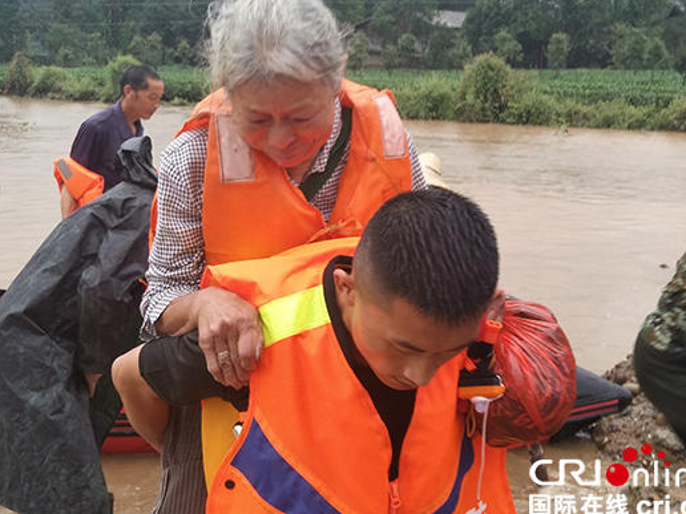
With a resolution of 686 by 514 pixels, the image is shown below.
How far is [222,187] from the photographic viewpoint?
68.8 inches

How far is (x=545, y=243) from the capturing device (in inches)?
350

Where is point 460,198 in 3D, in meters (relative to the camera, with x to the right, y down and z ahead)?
(0.21, -0.11, 1.39)

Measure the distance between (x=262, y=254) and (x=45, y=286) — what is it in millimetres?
1029

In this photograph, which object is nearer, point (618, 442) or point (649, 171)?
point (618, 442)

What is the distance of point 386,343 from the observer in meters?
1.34

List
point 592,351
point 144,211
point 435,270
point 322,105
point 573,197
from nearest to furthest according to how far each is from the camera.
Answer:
point 435,270 → point 322,105 → point 144,211 → point 592,351 → point 573,197

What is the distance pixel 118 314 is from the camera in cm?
245

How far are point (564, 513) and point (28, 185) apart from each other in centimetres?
1137

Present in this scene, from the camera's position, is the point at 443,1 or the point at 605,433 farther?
the point at 443,1

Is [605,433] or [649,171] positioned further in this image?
[649,171]

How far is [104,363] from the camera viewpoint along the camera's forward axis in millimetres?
2531

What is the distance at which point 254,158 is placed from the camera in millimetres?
1769

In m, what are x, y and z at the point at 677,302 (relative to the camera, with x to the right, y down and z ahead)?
(0.87, 0.12, 2.01)

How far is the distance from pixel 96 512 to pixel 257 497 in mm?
1224

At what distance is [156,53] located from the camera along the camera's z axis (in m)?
49.8

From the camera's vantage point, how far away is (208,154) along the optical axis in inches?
69.2

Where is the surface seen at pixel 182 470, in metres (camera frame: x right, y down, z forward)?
(-0.38, 0.50, 1.83)

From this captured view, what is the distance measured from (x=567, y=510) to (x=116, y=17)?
6384 cm

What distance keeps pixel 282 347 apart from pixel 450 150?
662 inches

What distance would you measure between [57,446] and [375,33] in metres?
51.4

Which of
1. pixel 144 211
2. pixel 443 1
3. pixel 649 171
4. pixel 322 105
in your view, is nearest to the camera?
pixel 322 105

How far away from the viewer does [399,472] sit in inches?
58.0
